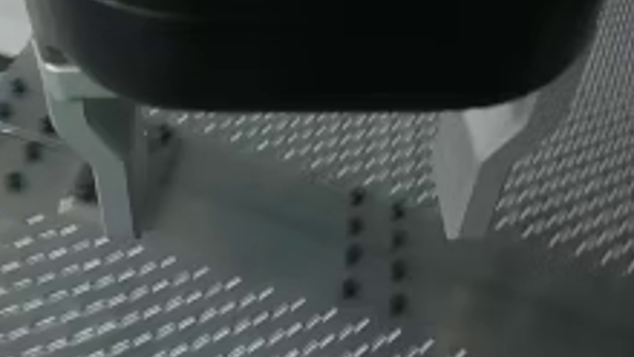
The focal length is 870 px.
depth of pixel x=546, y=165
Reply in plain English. Close to 72.3 cm.
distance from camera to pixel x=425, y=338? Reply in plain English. Approximately 52.4 cm.
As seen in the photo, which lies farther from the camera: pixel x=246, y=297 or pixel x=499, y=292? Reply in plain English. Probably pixel x=499, y=292.
